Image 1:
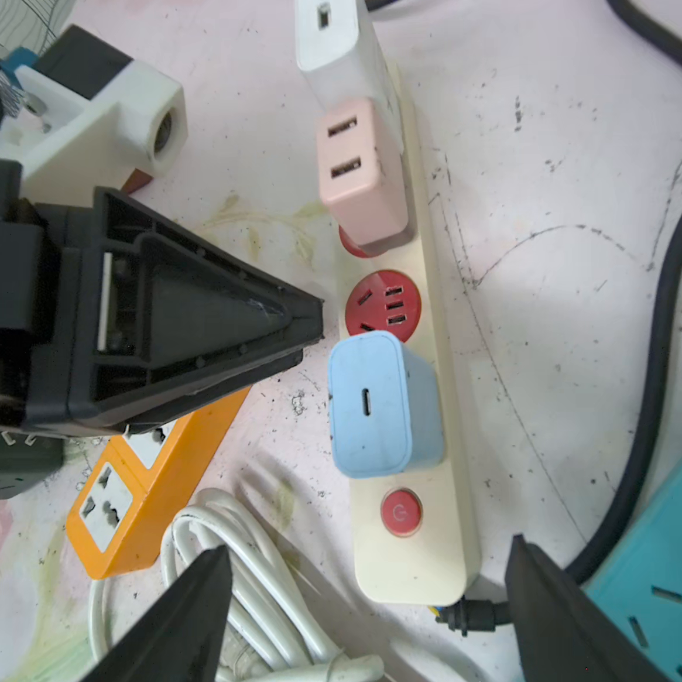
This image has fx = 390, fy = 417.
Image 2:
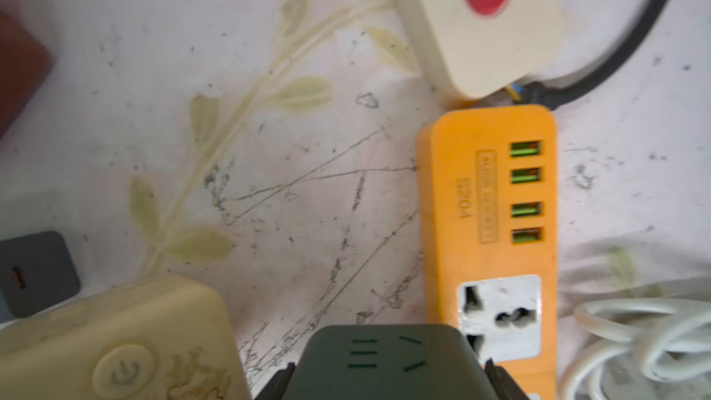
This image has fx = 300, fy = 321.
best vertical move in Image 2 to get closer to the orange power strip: up
